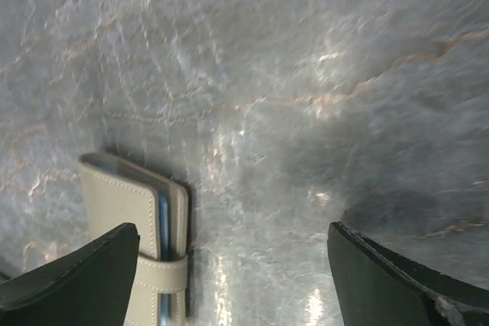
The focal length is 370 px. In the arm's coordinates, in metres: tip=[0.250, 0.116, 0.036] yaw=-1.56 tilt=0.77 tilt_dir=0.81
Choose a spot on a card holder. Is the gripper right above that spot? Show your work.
Card holder: pixel (123, 187)
Where the gripper would land: (268, 205)
Offset right in the image ≈ -0.078 m
Offset up in the image ≈ -0.002 m
Image right, in the arm's axes = (cos(yaw), sin(yaw)) = (cos(-1.56), sin(-1.56)) = (0.011, -1.000)
Image up, in the arm's axes = (-sin(yaw), cos(yaw)) = (1.000, 0.011)
Move = offset right × image right + offset up × image up = -0.078 × (0.011, -1.000) + (-0.002) × (1.000, 0.011) = (-0.003, 0.078) m
New position = tip + move = (0.250, 0.116) + (-0.003, 0.078) = (0.247, 0.194) m
Length of the move = √((-0.003)² + 0.078²) = 0.078 m
Lined up (within 0.02 m)? 0.078 ≥ 0.02, so no
